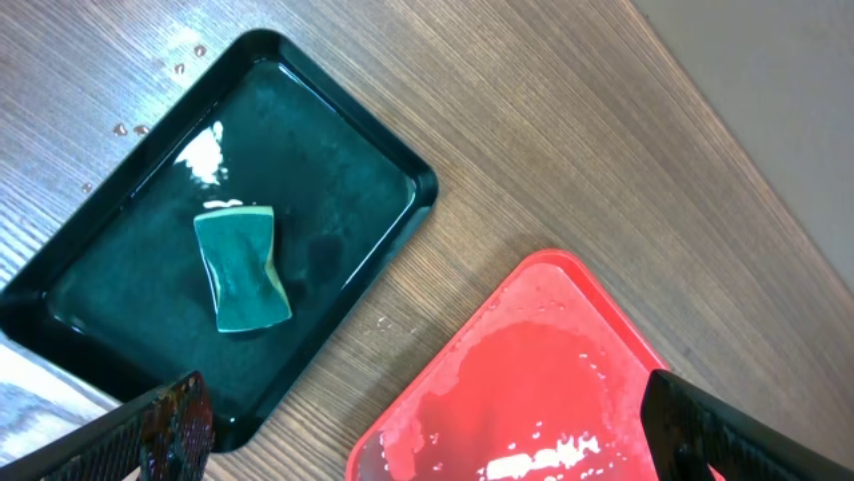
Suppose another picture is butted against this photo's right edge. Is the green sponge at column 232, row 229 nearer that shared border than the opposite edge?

no

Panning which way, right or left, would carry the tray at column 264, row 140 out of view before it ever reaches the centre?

right

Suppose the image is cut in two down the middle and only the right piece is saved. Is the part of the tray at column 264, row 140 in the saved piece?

no

